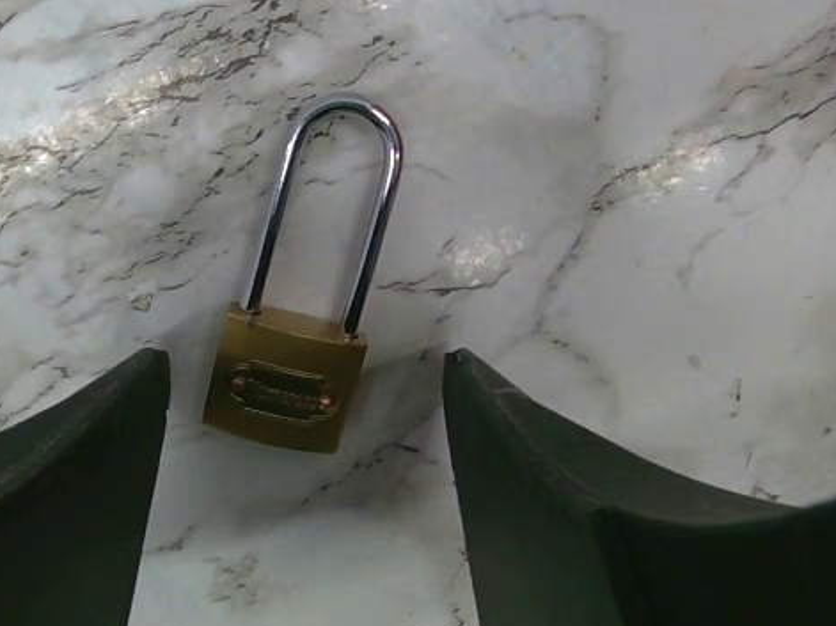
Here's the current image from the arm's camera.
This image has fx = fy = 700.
**Question:** If I wanted my jaws lined up with the small brass padlock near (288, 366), how far would I slide sideways?
**Answer:** Left 0.3 cm.

**Question:** Depth estimate for the small brass padlock, please.
**Answer:** Around 14.8 cm.

